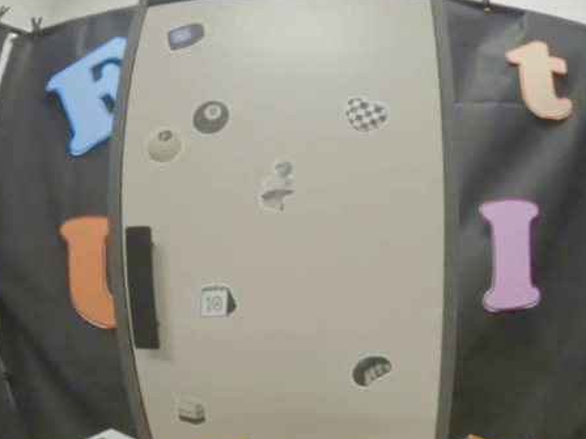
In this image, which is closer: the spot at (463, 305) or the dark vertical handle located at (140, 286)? dark vertical handle located at (140, 286)
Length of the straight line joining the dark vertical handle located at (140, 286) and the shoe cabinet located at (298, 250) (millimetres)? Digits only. 179
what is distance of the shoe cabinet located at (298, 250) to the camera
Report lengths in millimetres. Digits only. 449
